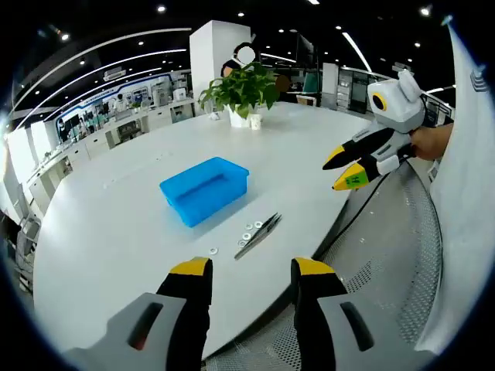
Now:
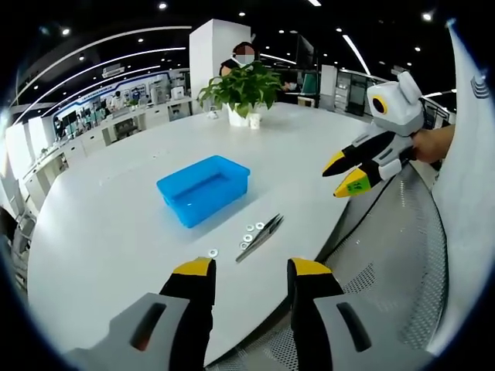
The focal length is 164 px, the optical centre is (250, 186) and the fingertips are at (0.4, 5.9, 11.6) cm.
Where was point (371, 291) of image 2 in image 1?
[367, 288]
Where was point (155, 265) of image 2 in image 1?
[158, 264]
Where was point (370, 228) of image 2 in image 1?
[366, 224]
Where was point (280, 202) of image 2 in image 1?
[279, 202]
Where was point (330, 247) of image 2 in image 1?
[327, 244]
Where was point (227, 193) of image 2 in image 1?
[227, 193]
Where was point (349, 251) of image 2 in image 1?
[346, 248]
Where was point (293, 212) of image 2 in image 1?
[291, 211]
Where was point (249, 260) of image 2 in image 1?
[247, 258]
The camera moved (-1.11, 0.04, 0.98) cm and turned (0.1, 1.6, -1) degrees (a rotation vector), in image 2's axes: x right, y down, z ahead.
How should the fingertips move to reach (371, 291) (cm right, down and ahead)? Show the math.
Same point in image 1: (367, 288)
Lens distortion: too large to triangulate
Depth by eye ~ 14.0 cm
Right of the camera ~ 16.2 cm
Down from the camera ~ 14.0 cm
From the fingertips = (right, down, depth) - fingertips = (16.2, 14.0, 14.0) - (0.4, 5.9, 11.6) = (15.8, 8.1, 2.4) cm
Between the fingers? no
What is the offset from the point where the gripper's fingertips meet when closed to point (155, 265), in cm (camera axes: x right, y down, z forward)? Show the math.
Same point in image 1: (158, 264)
Lens distortion: too large to triangulate
Depth by eye ~ 20.5 cm
Right of the camera ~ -15.0 cm
Down from the camera ~ 12.4 cm
From the fingertips = (right, down, depth) - fingertips = (-15.0, 12.4, 20.5) - (0.4, 5.9, 11.6) = (-15.4, 6.5, 8.9) cm
Between the fingers? no
